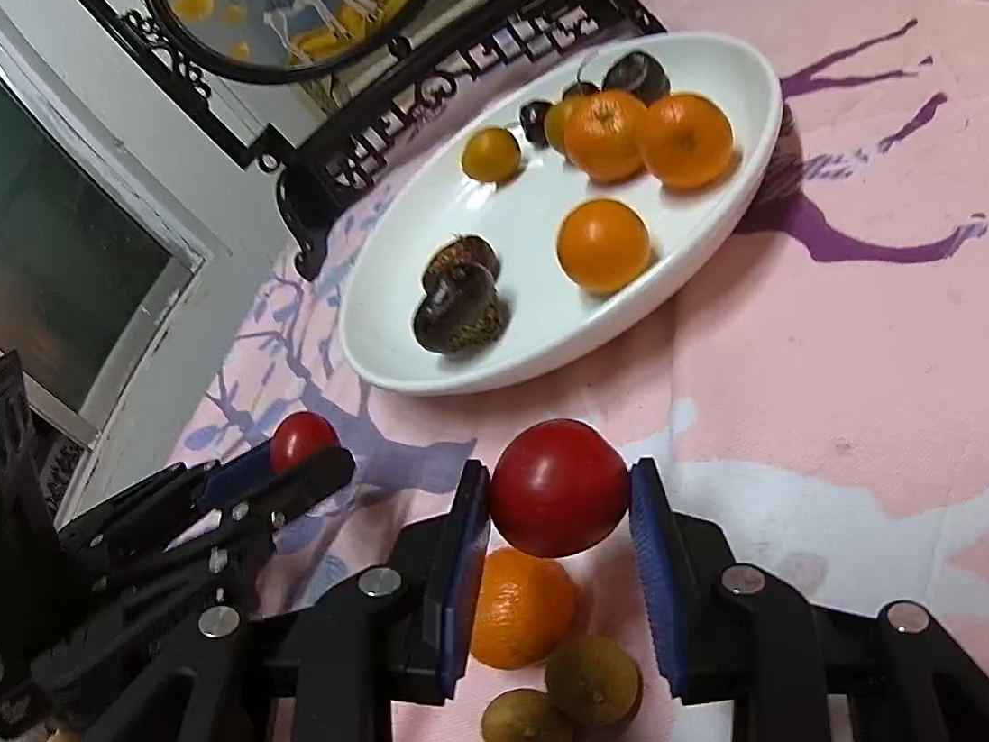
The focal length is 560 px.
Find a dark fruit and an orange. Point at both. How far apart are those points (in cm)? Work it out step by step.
Dark fruit: pixel (639, 70), depth: about 29.1 cm
Orange: pixel (604, 245), depth: about 19.9 cm
Gap in the image plane: about 12.3 cm
Depth gap = 29.1 - 19.9 = 9.2 cm
Distance = sqrt(gap in the image plane^2 + depth gap^2) = sqrt(12.3^2 + 9.2^2) = 15.4 cm
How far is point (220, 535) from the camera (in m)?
0.139
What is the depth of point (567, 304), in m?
0.232
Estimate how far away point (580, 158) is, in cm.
26.1
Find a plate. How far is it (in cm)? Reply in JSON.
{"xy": [438, 213], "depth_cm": 35.3}
